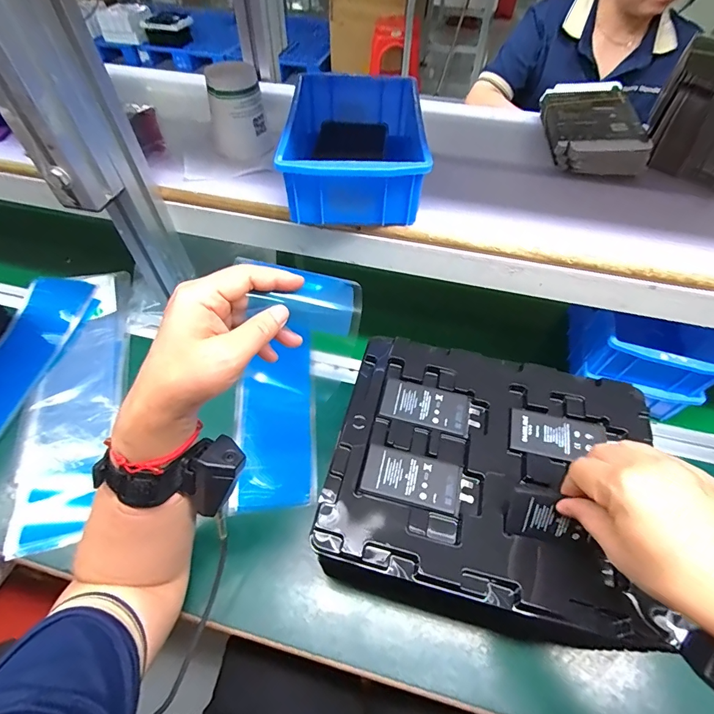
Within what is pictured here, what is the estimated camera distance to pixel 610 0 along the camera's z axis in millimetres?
776

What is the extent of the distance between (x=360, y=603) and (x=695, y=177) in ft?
1.86

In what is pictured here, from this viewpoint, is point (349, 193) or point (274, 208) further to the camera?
point (274, 208)

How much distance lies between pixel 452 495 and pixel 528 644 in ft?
0.58

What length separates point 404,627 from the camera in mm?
378

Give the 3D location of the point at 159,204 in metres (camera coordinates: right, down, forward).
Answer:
(-0.212, -0.163, 0.423)

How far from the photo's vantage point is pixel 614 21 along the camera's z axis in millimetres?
785

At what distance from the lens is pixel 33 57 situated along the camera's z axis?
10.67 inches

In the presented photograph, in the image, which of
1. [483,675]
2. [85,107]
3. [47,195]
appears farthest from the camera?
[47,195]

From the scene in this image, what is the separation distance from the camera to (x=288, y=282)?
0.921 ft

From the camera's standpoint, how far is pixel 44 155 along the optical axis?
1.020 feet

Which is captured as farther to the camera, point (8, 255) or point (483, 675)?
point (8, 255)

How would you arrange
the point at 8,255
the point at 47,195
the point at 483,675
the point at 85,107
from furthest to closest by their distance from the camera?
1. the point at 8,255
2. the point at 47,195
3. the point at 483,675
4. the point at 85,107

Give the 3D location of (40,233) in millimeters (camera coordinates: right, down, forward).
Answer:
(-818, -320, 1020)

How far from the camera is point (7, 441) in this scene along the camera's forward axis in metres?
0.47

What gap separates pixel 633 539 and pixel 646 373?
29.7 centimetres

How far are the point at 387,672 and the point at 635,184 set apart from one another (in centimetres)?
56.5

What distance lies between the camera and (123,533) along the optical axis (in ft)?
1.01

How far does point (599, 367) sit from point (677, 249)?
5.68 inches

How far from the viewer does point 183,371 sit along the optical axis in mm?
247

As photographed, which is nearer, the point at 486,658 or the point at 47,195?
the point at 486,658

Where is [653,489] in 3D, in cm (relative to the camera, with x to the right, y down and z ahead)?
(17.1, 7.6, 22.8)

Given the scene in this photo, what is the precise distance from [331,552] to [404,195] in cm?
30.5
